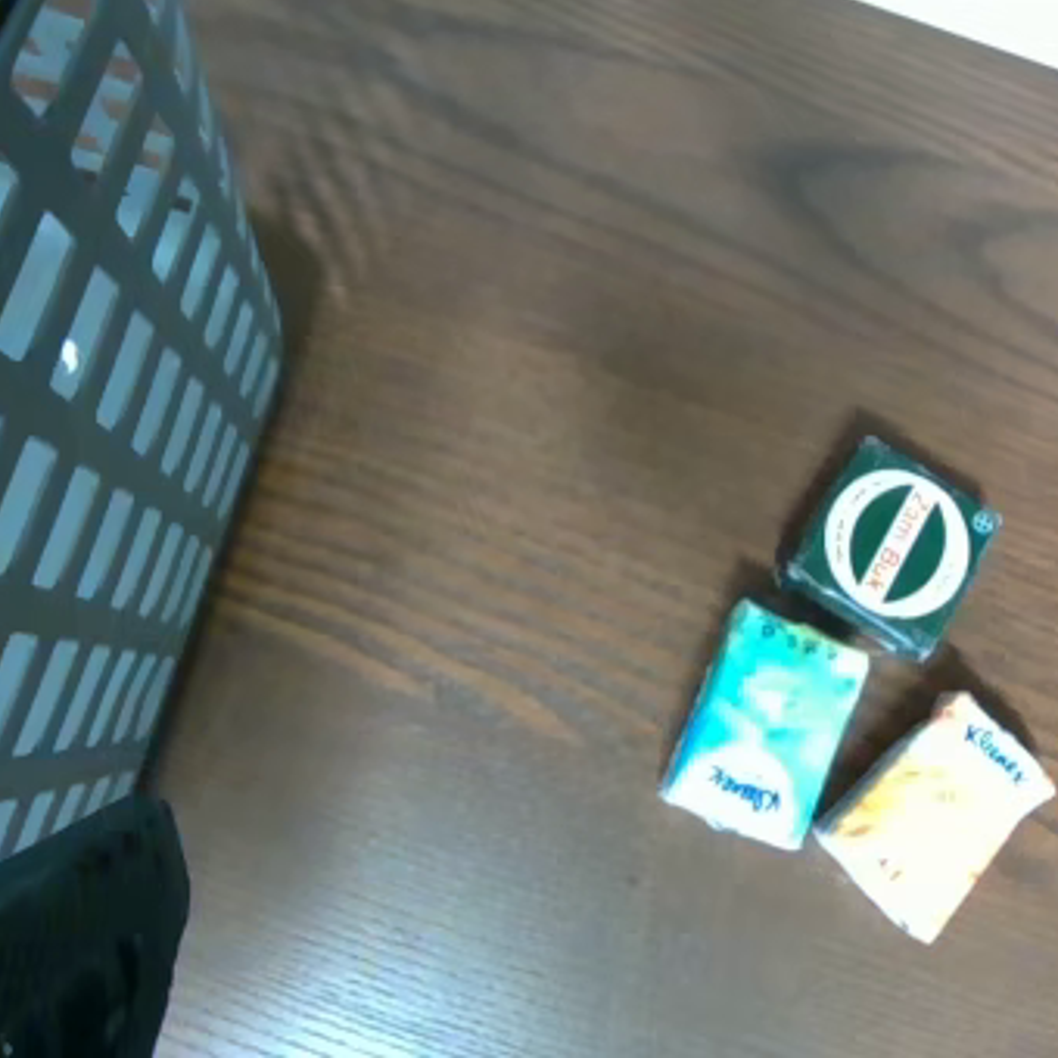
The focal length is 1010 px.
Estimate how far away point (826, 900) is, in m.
0.37
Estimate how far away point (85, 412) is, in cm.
21.8
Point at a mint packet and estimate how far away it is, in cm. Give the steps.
Pixel: (785, 679)
Opposite edges: (726, 828), (807, 626)
Size in the image = sqrt((807 - 726)**2 + (828 - 626)**2) = 218 px
Actual size ~ 7.6 cm
Depth = focal length * actual size / size in the image = 1010 * 7.6 / 218 = 35.2 cm
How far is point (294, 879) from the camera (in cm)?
35.4
